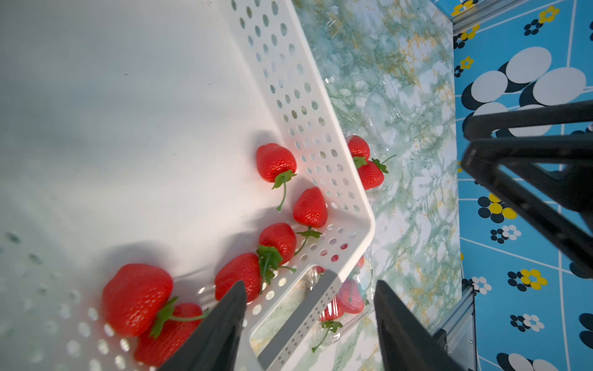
<question>The spot at pixel (501, 295) is further than the spot at pixel (115, 124) by how much?
A) 16 in B) 24 in C) 34 in D) 49 in</question>
<answer>A) 16 in</answer>
<question>How far is the spot at pixel (145, 117) away from the basket at (288, 80)?
A) 2 in B) 5 in C) 10 in D) 1 in</question>
<answer>B) 5 in</answer>
<question>Which is farther from the spot the photo was taken from, the basket at (288, 80) or the spot at pixel (429, 336)?
A) the spot at pixel (429, 336) B) the basket at (288, 80)</question>
<answer>B) the basket at (288, 80)</answer>
<question>camera to the spot at pixel (141, 74) distance pls
A) 10 in B) 7 in</question>
<answer>B) 7 in</answer>
<question>For this image, is the camera closer to the spot at pixel (145, 117) or not, when compared with the spot at pixel (220, 24)?
A) No B) Yes</question>
<answer>B) Yes</answer>
